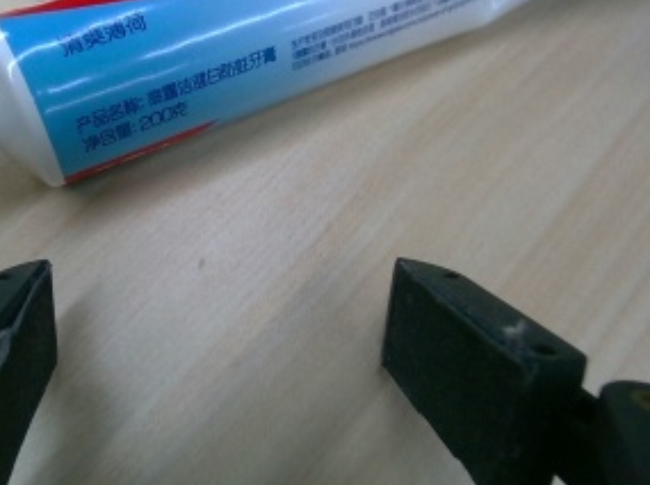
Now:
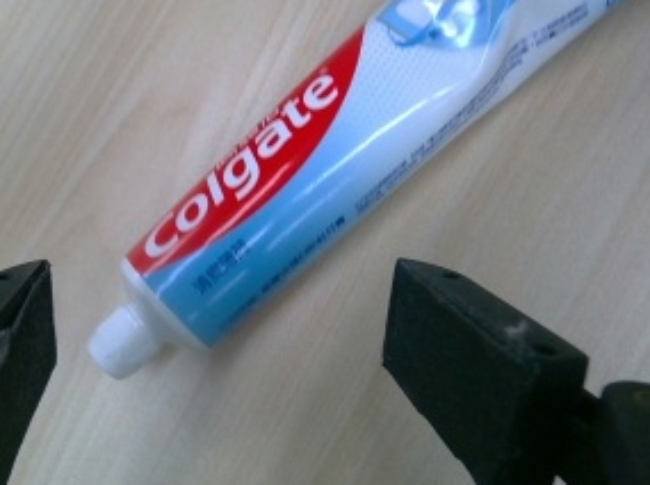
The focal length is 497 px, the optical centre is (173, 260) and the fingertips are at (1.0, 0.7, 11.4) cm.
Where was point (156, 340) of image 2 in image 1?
out of view
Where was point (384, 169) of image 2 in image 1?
[334, 12]
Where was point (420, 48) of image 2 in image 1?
out of view
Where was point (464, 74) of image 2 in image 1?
out of view
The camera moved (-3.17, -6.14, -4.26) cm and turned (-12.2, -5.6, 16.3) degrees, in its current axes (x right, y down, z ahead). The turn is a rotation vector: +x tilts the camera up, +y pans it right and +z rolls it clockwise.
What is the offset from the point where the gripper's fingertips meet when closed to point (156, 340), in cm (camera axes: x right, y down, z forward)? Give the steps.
In image 1: out of view, so can't triangulate
Depth ≈ 14.5 cm
Right of the camera = (x - centre x) · depth / focal length = (156 - 173) · 14.5 / 497 = -0.5 cm
Down from the camera = (y - centre y) · depth / focal length = (340 - 260) · 14.5 / 497 = 2.3 cm
Offset = (right, down, depth) - fingertips = (-0.5, 2.3, 14.5) - (1.0, 0.7, 11.4) = (-1.5, 1.6, 3.1) cm
Would the fingertips close on that exact spot? no
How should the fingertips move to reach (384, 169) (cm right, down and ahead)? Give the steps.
In image 1: (334, 12)
Lens distortion: small
Without the rotation = (334, 12) rotated by (12.2, 5.6, -16.3) degrees = (311, -202)
Disparity in y = -202 - 169 = -371 px
Pixels from centre = -202 - 260 = -462 px
Depth = (focal length · move down - pixels from centre · move ahead) / disparity = (497 · (-6.14) - (-462) · (-4.26)) / (-371) = (-3051.58 - 1968.12) / (-371) = -5019.7 / (-371) = 13.5 cm
Right of the camera = (x - centre x) · depth / focal length = (384 - 173) · 13.5 / 497 = 5.7 cm
Down from the camera = (y - centre y) · depth / focal length = (169 - 260) · 13.5 / 497 = -2.5 cm
Offset = (right, down, depth) - fingertips = (5.7, -2.5, 13.5) - (1.0, 0.7, 11.4) = (4.7, -3.2, 2.1) cm
Would the fingertips close on that exact spot? no
